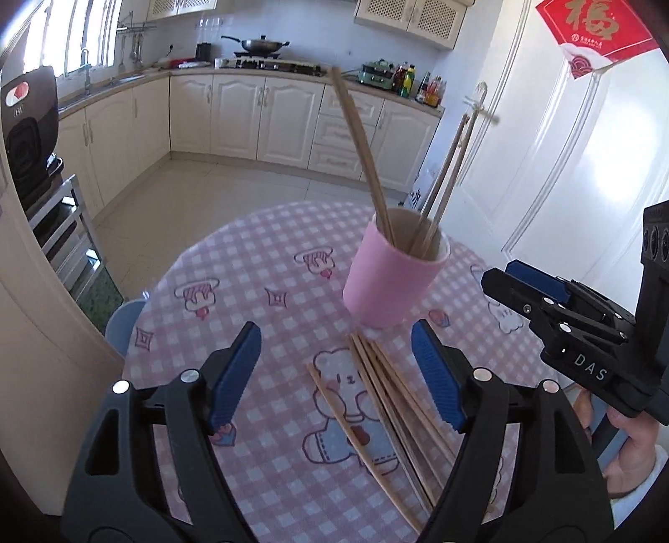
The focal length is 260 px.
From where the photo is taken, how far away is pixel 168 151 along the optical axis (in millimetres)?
1671

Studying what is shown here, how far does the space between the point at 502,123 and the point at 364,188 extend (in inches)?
55.84

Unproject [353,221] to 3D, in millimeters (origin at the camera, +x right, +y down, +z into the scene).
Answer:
(26, -57, 405)

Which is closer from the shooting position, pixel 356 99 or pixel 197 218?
pixel 197 218

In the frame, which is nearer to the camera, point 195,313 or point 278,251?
point 195,313

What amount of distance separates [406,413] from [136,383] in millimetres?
257

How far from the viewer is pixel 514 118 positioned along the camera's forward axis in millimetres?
498

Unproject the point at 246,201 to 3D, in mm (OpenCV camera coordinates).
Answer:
(-569, -349, 1528)

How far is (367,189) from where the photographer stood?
76.57 inches

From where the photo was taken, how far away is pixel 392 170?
5.991 ft

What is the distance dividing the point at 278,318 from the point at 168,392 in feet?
0.649

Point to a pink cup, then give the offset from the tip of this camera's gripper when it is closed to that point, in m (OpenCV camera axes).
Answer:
(393, 274), offset (0.049, -0.020, 0.088)

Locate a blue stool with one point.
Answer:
(123, 322)

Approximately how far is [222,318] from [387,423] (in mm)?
190

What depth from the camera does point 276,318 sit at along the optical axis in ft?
0.843

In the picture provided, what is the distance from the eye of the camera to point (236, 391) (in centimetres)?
8.2

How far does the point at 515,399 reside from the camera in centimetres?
6.2

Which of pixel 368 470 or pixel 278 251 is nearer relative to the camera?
pixel 368 470

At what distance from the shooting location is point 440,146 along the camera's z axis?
4.934 ft

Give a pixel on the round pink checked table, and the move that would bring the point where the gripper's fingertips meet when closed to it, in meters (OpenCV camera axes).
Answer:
(268, 267), offset (-0.082, -0.022, 0.172)
